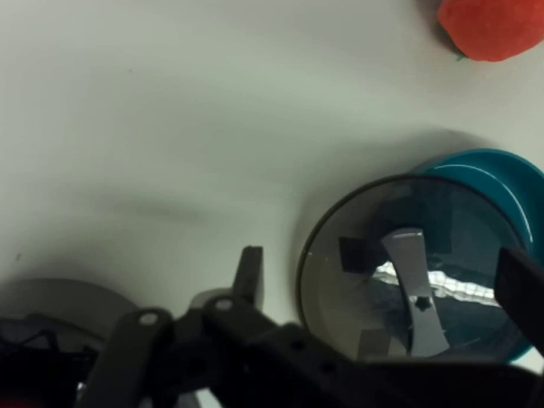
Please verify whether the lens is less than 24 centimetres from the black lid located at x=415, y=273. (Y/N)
Y
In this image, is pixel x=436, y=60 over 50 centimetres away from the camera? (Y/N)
N
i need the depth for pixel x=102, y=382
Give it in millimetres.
90 millimetres or so.
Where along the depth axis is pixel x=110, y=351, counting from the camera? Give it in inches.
About 3.9 inches.
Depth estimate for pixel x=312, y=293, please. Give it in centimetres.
It's roughly 21.7 centimetres from the lens.
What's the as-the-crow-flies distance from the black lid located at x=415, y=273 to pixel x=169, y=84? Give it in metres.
~0.140 metres
